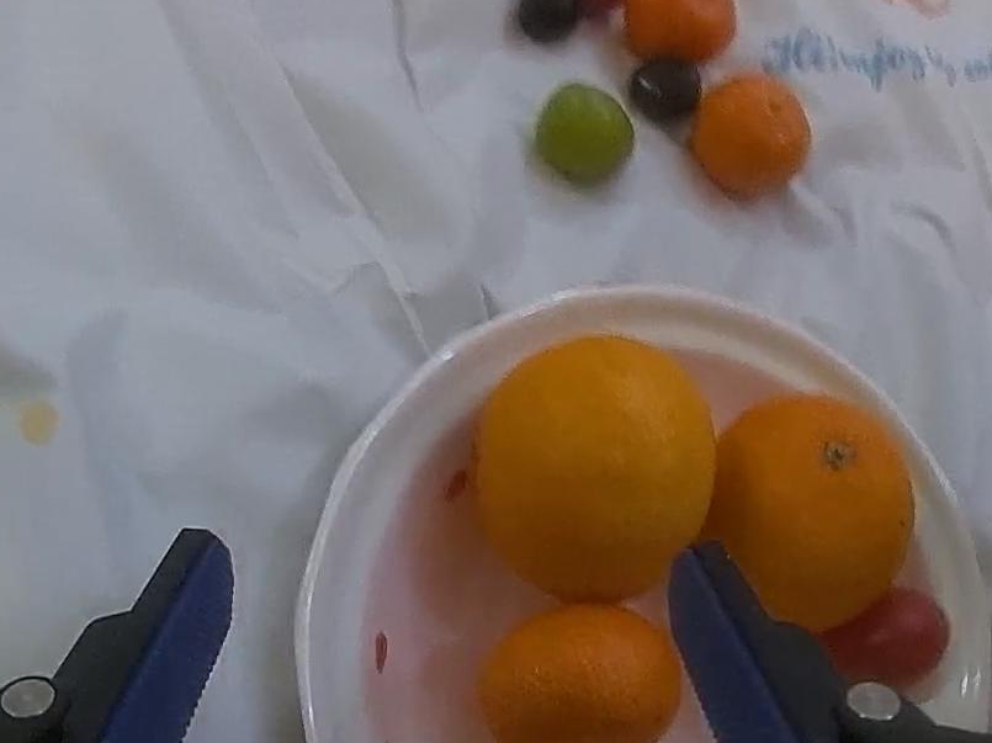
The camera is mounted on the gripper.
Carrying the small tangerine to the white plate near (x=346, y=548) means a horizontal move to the left in the frame.
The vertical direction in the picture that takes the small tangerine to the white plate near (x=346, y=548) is up.
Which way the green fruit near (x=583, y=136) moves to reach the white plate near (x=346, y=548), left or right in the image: left.
